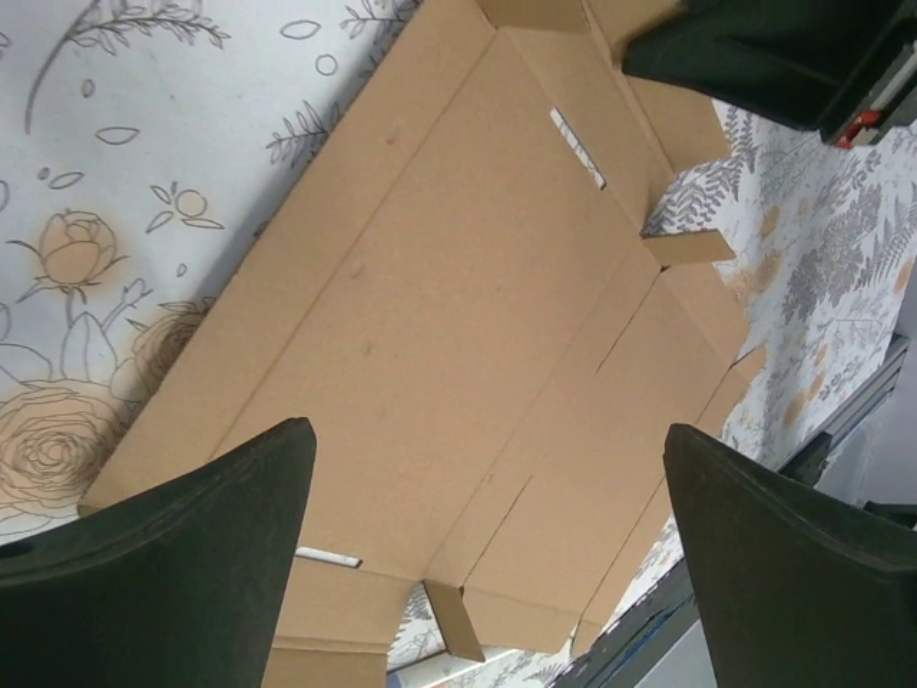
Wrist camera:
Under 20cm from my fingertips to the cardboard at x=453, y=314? yes
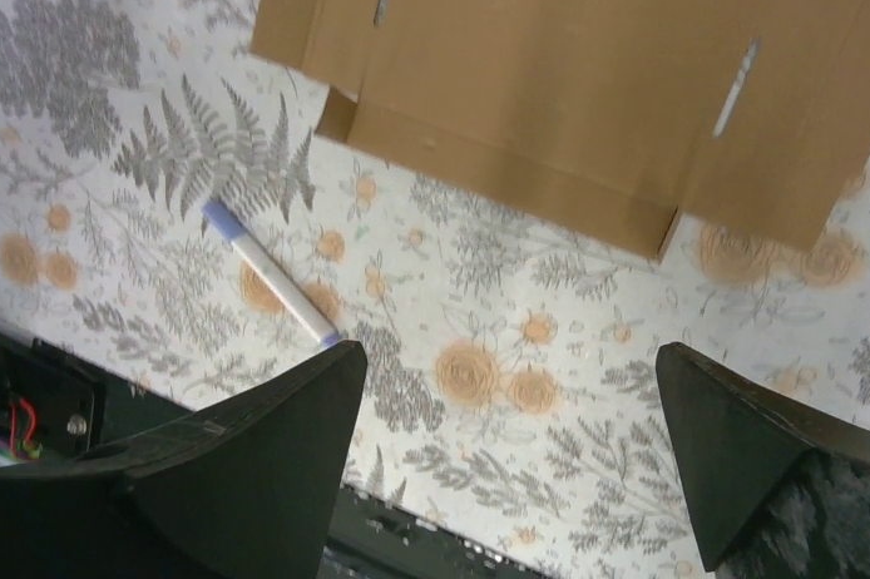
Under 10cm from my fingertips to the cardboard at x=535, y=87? no
